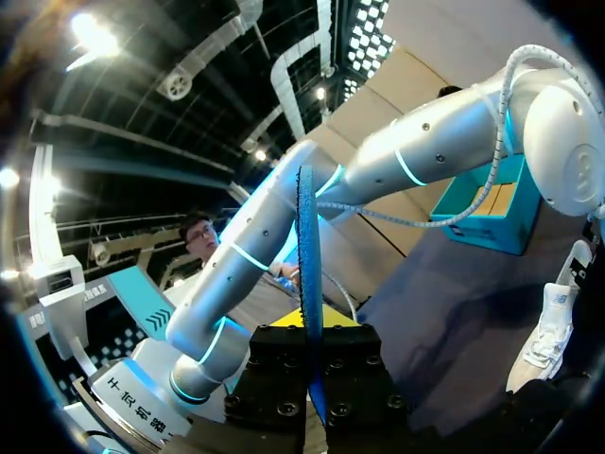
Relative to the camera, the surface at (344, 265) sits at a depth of 210.9 cm.
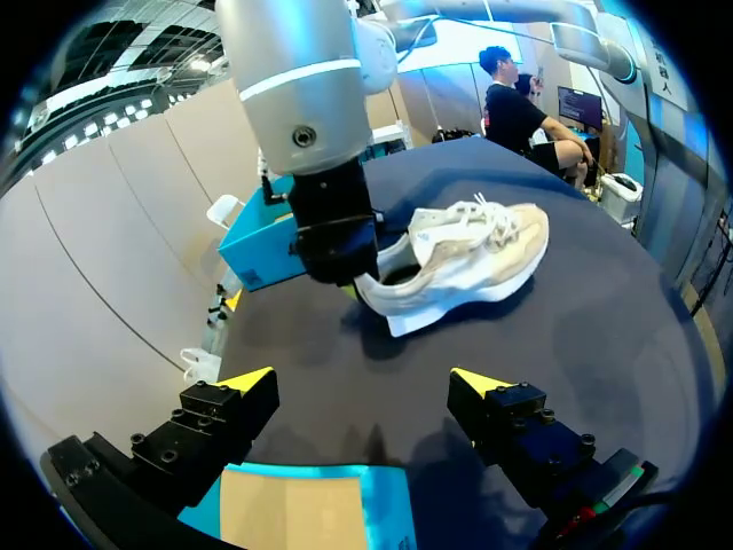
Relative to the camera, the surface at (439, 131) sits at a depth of 160.3 cm.
